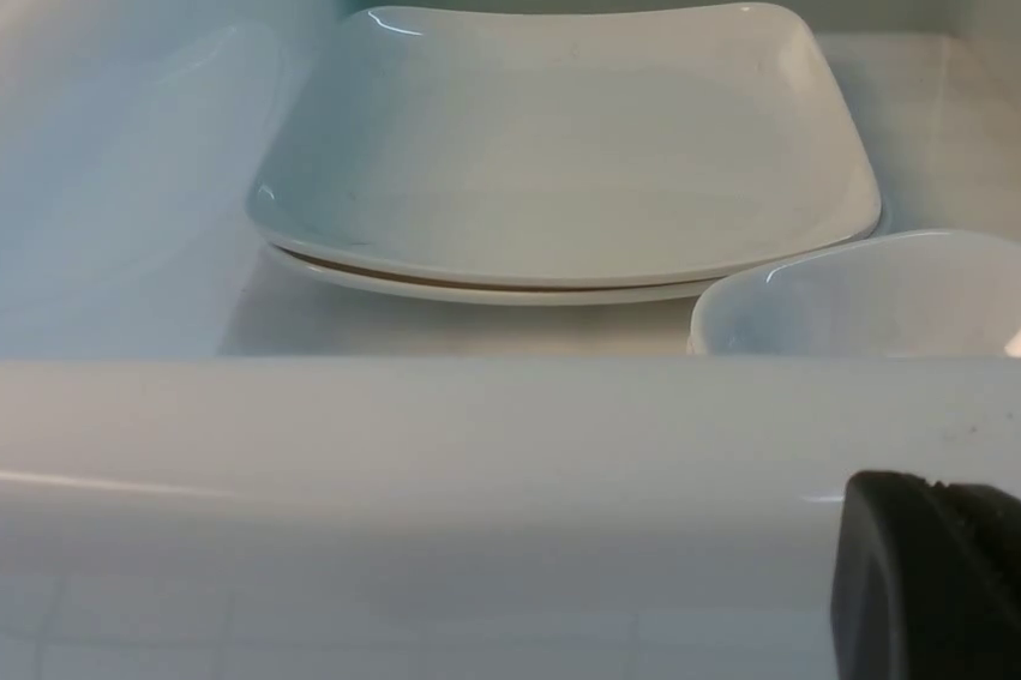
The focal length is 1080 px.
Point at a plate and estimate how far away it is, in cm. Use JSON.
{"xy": [589, 152], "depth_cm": 46.9}
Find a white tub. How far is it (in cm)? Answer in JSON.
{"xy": [131, 509], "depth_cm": 12.4}
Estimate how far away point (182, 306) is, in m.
0.356
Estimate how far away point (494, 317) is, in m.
0.387
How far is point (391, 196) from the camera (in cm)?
44.4
